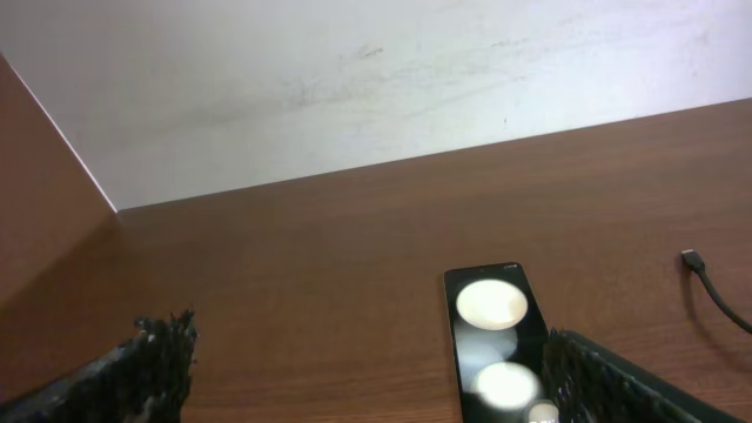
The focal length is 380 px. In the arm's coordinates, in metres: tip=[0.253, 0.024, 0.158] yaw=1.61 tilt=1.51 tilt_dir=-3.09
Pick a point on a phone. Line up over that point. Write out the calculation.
Phone: at (499, 342)
Going straight down, the gripper lands: below the picture
Gap right in the picture ≈ 0.058 m
Gap up in the picture ≈ 0.137 m
Picture right, in the arm's axes = (cos(yaw), sin(yaw)) = (cos(1.61), sin(1.61)) = (-0.039, 0.999)
Picture up, in the arm's axes = (-sin(yaw), cos(yaw)) = (-0.999, -0.039)
Move = gap right × picture right + gap up × picture up = 0.058 × (-0.039, 0.999) + 0.137 × (-0.999, -0.039) = (-0.139, 0.053) m
New position = tip + move = (0.253, 0.024) + (-0.139, 0.053) = (0.114, 0.077) m
Length of the move = √((-0.139)² + 0.053²) = 0.149 m
Already lined up (within 0.02 m)? 0.149 ≥ 0.02, so no
